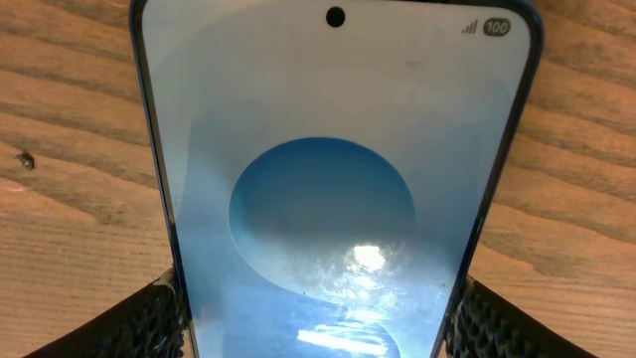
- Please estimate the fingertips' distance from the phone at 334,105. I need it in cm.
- Distance from the claw tips to the phone at 334,105 is estimated at 5.9 centimeters.
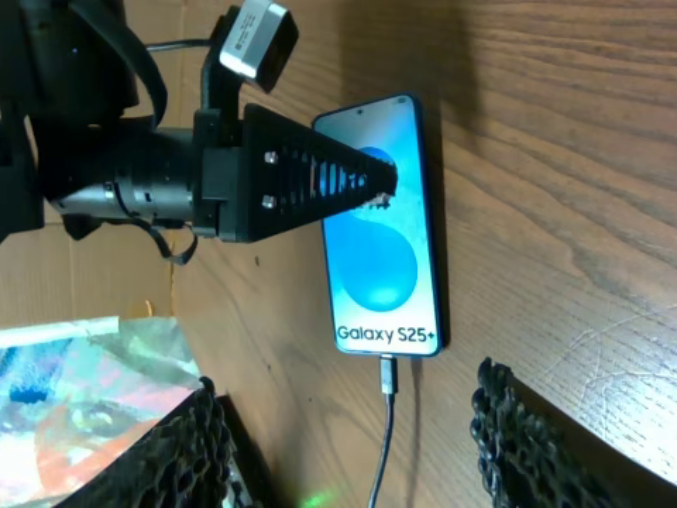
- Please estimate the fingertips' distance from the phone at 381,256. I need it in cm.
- Distance from the claw tips to the phone at 381,256 is estimated at 19.4 centimeters.
